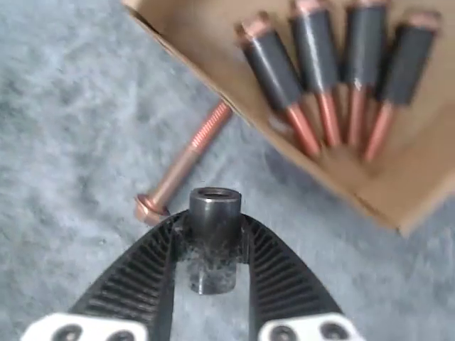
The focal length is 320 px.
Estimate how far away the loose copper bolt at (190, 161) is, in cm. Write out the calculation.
True size: about 7.7 cm
Endpoints: (139, 220), (232, 114)
Size in pixels = sqrt((232 - 139)^2 + (220 - 114)^2) = 141 px
Distance = focal length * true size / size in pixels = 320 * 7.7 / 141 = 17.5 cm
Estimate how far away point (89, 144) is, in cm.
17.0
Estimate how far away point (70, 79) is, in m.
0.162
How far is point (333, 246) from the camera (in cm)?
18.3
